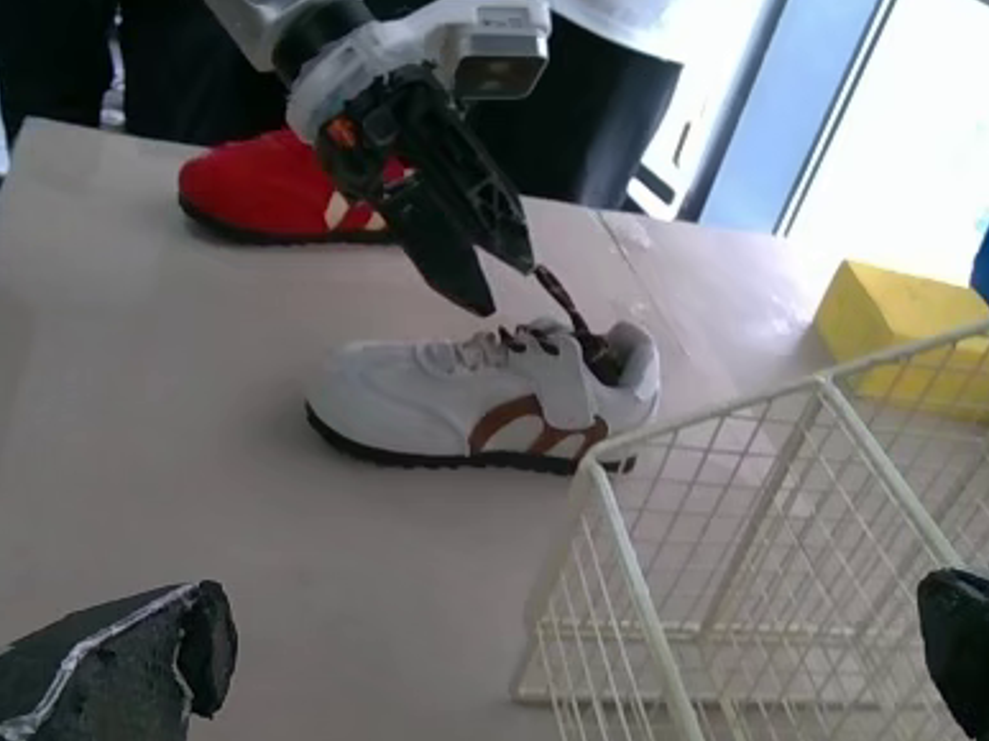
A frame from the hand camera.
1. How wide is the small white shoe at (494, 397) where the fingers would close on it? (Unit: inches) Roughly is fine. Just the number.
2
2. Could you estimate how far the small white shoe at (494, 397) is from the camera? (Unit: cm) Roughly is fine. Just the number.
43
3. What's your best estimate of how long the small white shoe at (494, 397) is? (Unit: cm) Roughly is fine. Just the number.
16
